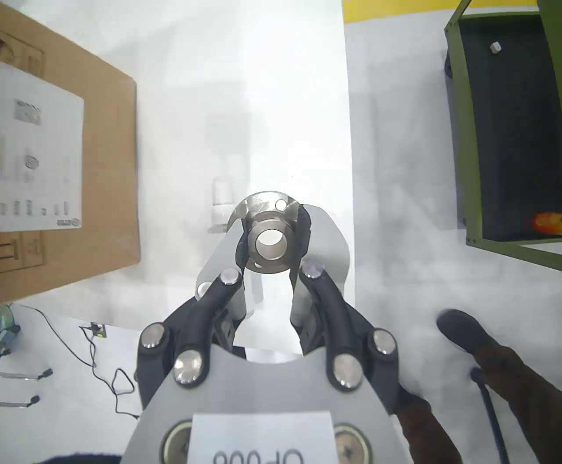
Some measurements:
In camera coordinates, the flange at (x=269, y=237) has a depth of 12.8 centimeters.
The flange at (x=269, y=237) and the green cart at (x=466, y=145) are 72.6 centimeters apart.
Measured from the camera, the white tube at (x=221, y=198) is 23.5 centimeters away.
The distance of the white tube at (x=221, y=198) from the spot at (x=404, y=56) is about 88.9 centimeters.
